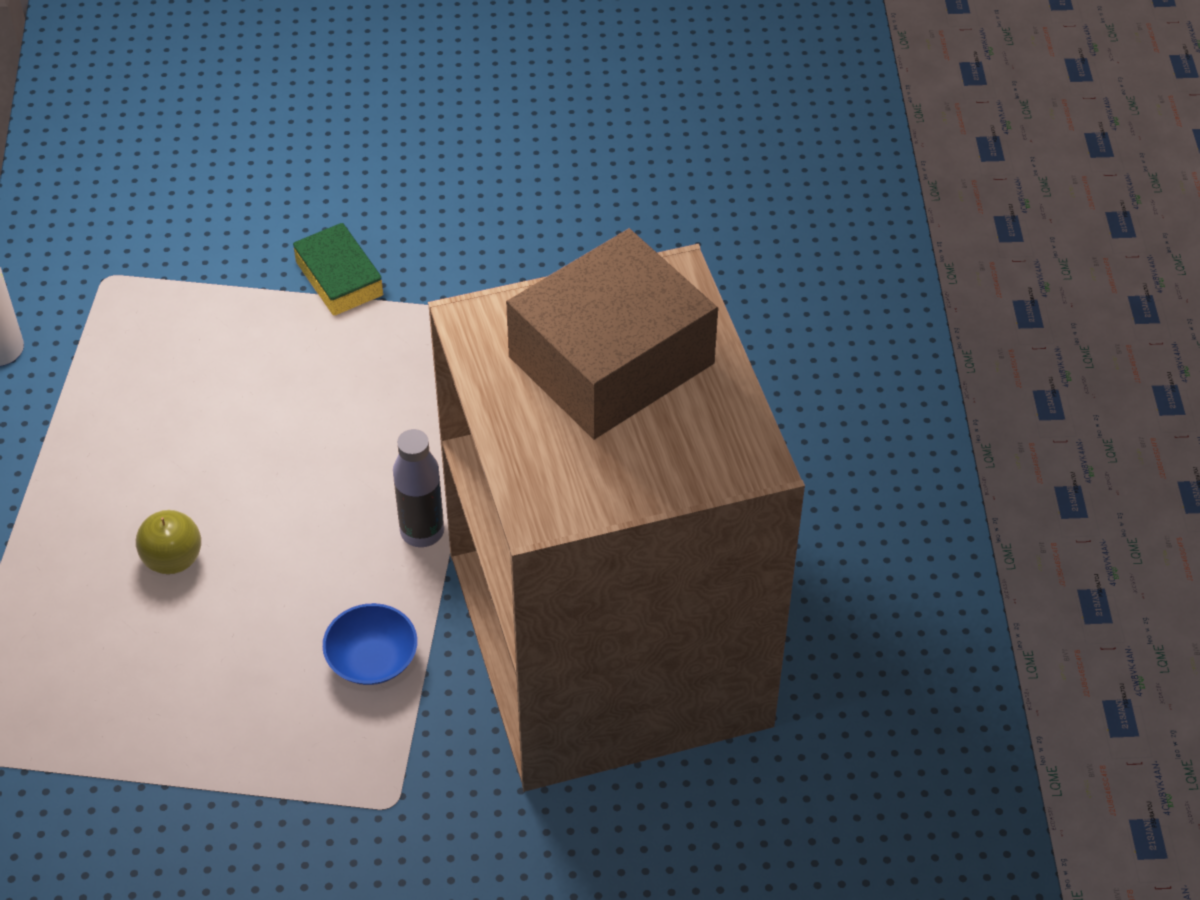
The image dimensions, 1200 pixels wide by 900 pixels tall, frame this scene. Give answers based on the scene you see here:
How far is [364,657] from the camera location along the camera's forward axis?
83.44 inches

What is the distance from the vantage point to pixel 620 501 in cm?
177.0

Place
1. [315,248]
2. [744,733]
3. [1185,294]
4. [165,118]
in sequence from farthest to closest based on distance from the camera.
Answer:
1. [1185,294]
2. [165,118]
3. [315,248]
4. [744,733]

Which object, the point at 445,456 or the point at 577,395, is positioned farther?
the point at 445,456

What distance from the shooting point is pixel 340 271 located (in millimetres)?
2389

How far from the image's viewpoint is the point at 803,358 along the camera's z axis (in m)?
2.358

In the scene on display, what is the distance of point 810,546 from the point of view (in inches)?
86.90

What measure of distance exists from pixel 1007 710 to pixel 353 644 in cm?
62.8

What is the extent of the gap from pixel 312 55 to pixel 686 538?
1.099 m

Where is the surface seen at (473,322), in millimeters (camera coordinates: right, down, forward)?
(-108, -109, 1886)

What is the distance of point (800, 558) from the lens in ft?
7.212

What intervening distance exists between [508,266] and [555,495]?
0.710 m

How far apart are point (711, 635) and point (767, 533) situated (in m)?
0.142

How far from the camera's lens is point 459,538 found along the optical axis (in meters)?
2.171

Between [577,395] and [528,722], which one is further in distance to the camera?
[528,722]

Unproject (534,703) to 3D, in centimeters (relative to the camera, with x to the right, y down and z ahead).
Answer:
(-5.7, 22.1, 192.0)

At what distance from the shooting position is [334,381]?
2.335 m

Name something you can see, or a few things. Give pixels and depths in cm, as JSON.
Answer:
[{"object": "bottle", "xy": [418, 490], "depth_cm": 212.9}, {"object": "bowl", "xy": [369, 643], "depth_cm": 212.9}]
